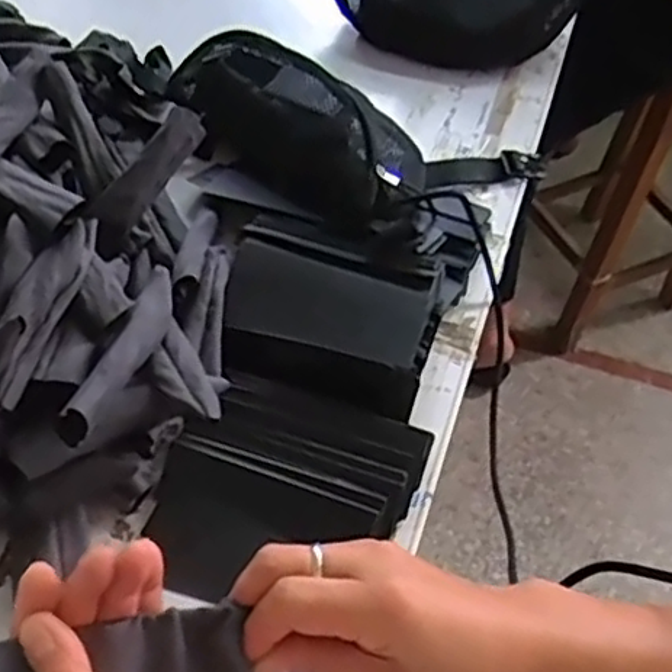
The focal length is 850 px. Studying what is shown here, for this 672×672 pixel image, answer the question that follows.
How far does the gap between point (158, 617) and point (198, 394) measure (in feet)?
0.68

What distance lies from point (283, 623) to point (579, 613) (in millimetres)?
141

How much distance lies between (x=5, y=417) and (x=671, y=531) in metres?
1.34

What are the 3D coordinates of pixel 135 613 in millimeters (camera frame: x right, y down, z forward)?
(-85, 118, 350)

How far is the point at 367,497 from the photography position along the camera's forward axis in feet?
1.87

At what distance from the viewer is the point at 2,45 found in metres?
0.71

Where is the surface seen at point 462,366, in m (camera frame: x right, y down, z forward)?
(0.099, 0.025, 0.681)

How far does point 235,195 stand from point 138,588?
0.44 metres

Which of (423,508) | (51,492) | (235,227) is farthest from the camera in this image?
(235,227)

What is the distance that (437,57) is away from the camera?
0.90 m

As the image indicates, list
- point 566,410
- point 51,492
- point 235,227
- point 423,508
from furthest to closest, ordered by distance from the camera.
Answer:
point 566,410 → point 235,227 → point 423,508 → point 51,492

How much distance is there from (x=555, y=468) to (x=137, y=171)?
1094 millimetres

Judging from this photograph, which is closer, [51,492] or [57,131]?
[51,492]

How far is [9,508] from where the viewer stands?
52.9 cm

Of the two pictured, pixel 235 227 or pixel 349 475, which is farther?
pixel 235 227

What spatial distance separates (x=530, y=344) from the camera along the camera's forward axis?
1.68 meters

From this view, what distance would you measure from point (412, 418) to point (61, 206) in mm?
294

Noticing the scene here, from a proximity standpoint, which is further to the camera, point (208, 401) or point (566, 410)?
point (566, 410)

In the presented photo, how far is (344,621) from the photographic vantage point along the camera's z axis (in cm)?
34.1

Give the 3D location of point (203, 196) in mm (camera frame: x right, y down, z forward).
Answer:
(-115, -121, 732)

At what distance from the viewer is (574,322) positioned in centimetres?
170.0

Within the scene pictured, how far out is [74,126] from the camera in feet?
2.04

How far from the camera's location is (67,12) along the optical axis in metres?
1.09
